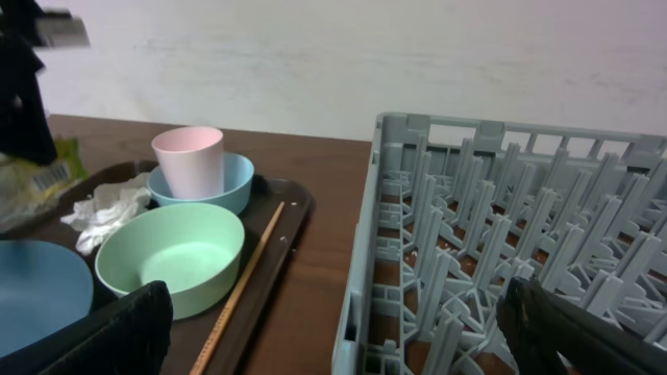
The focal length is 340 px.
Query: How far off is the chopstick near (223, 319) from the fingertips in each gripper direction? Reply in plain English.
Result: Move the gripper 9 cm left, 14 cm down and 13 cm forward.
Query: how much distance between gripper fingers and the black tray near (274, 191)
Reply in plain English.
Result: That's about 36 cm.
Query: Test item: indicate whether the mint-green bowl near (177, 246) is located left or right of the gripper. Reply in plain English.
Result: Left, no doubt.
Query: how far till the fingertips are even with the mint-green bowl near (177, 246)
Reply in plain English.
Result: About 21 cm, forward only.
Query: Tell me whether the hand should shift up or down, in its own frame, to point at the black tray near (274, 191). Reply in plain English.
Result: To aim directly at the black tray near (274, 191), the end effector must shift, in its own frame, down.
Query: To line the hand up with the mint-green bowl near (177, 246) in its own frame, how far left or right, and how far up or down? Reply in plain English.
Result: To center the mint-green bowl near (177, 246) on the tool axis, the gripper moves 16 cm left and 12 cm down.
